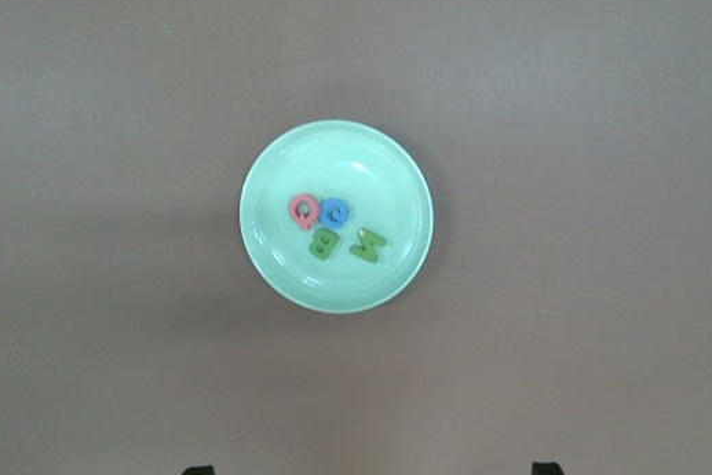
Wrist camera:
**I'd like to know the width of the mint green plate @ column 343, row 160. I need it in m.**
0.197 m

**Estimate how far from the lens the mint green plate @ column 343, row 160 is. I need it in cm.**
54.8 cm

